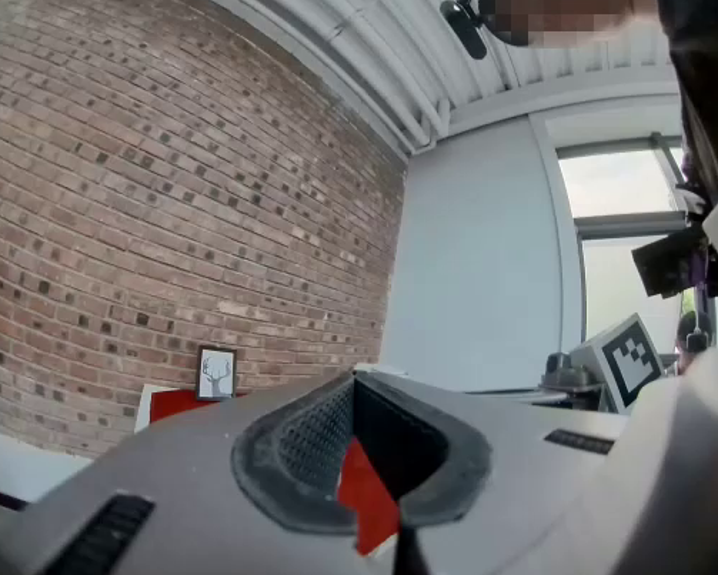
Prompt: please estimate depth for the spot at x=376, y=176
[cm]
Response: Approximately 138.6 cm.

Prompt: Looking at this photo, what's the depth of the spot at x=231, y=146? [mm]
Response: Roughly 697 mm.

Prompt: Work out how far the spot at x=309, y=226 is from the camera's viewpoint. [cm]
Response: I'd say 101.5 cm.

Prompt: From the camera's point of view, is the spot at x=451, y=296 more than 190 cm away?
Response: no

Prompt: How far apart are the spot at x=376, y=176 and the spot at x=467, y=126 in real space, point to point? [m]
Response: It's about 0.840 m.

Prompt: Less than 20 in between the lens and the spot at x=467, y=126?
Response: no

